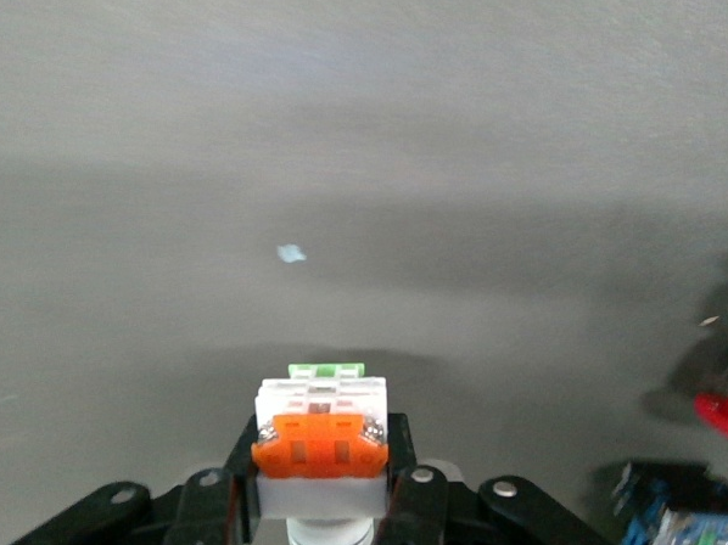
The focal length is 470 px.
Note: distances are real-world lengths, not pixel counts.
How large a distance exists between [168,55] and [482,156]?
0.103 metres

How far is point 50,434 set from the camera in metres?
0.192

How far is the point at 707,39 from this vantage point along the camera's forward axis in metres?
0.140

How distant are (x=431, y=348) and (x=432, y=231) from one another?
0.144 feet

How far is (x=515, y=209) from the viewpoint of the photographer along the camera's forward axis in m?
0.156

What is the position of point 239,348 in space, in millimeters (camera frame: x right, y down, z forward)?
(-47, 29, 176)

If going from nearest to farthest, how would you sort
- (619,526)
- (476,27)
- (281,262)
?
(476,27)
(281,262)
(619,526)

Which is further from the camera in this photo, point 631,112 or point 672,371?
point 672,371

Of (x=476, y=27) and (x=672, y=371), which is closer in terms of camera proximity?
(x=476, y=27)

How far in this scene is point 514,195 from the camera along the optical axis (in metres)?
0.155

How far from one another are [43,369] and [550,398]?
19.8 centimetres

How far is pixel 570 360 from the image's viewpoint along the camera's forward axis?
6.83 inches

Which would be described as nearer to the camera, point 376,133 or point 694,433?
point 376,133

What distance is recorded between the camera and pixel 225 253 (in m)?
0.165

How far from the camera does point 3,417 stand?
190 millimetres

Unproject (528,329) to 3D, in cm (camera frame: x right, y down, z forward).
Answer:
(5.9, 2.0, 17.0)

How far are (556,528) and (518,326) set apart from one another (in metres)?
0.084

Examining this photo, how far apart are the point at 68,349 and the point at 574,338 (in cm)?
19.0

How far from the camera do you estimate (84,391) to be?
184 mm

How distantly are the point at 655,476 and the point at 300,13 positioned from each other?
8.08 inches

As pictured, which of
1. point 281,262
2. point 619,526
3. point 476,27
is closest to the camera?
point 476,27

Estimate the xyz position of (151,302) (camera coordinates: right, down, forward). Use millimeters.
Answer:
(-78, 11, 172)

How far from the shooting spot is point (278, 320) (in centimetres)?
17.2
